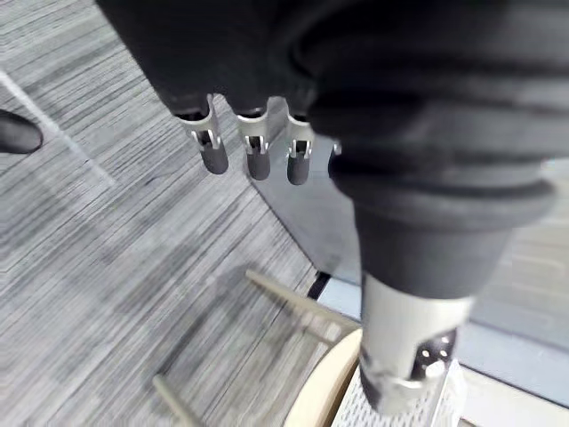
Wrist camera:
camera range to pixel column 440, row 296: 6 cm
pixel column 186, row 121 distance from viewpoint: 12 cm
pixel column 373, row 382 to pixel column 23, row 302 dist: 64 cm
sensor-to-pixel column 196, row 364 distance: 74 cm
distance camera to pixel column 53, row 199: 50 cm
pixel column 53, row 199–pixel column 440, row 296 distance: 65 cm
